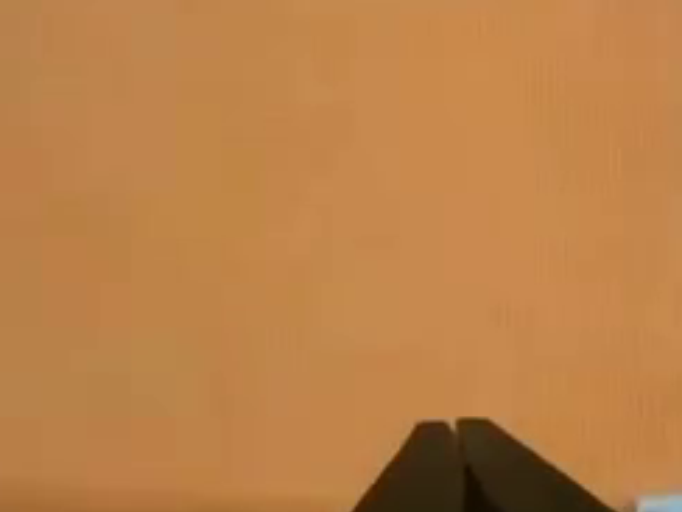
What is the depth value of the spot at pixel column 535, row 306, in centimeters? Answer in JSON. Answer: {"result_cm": 22.4}
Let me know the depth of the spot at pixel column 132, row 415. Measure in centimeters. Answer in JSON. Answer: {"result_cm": 20.3}
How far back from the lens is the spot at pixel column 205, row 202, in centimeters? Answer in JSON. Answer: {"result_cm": 21.7}
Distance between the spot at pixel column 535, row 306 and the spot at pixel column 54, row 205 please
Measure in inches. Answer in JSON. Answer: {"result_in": 4.6}
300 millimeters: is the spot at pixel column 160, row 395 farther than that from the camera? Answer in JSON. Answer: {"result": false}
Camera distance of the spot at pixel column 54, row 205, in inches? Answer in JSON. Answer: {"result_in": 8.3}
